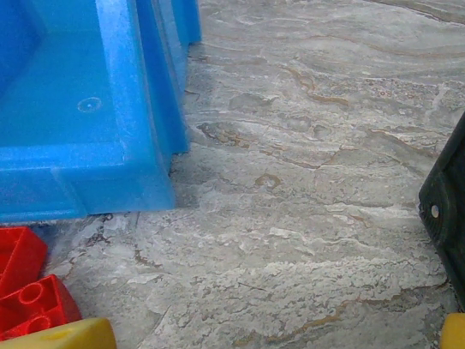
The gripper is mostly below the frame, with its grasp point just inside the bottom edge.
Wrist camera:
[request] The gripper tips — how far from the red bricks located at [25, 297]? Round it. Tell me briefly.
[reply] Around 0.11 metres to the red bricks located at [25, 297].
